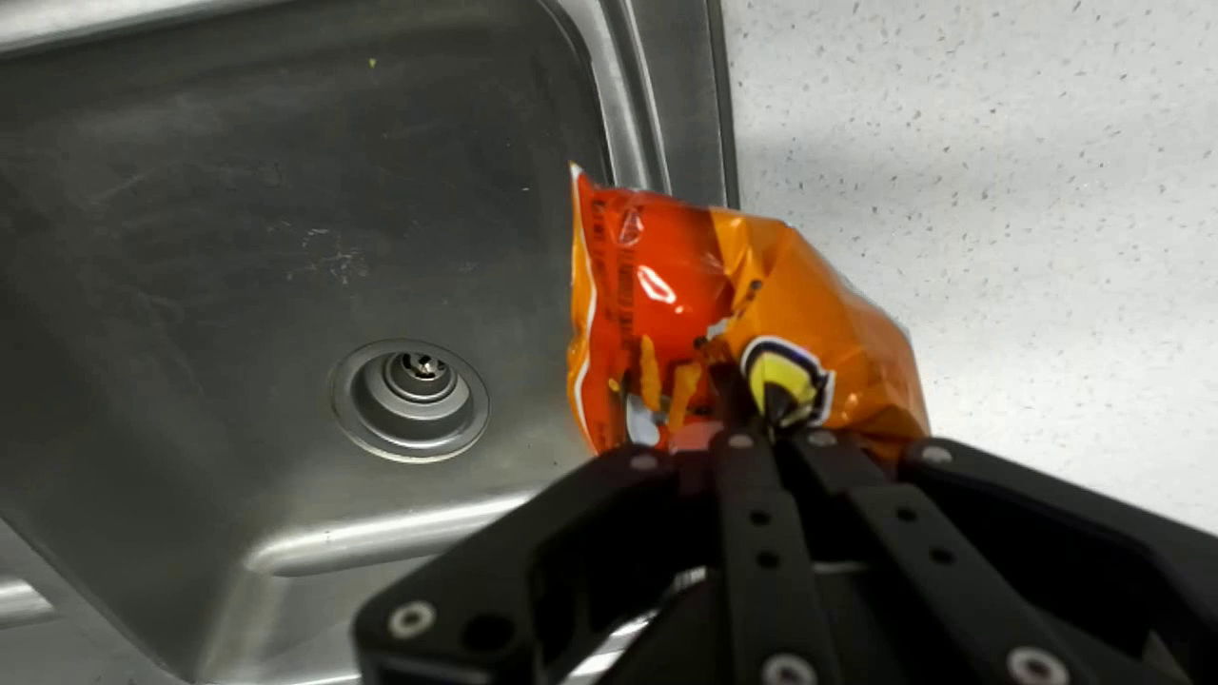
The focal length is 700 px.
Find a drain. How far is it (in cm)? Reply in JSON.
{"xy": [407, 391], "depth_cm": 54.4}
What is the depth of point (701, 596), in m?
0.092
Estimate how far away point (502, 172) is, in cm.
41.2
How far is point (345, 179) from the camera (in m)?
0.410
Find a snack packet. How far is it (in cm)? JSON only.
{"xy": [704, 286], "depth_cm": 15.2}
